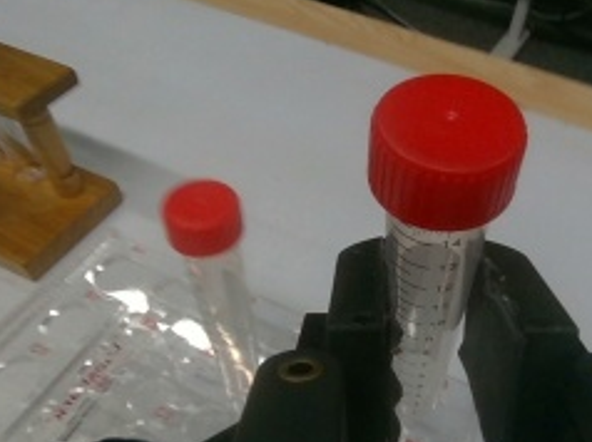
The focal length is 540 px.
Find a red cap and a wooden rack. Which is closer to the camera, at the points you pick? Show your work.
Red cap: pixel (446, 145), depth ≈ 5.7 cm
Wooden rack: pixel (11, 207), depth ≈ 28.2 cm
Comparison: 5.7 < 28.2
Closer: red cap
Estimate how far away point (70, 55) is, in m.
0.403
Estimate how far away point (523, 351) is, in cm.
7.4
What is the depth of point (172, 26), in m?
0.441
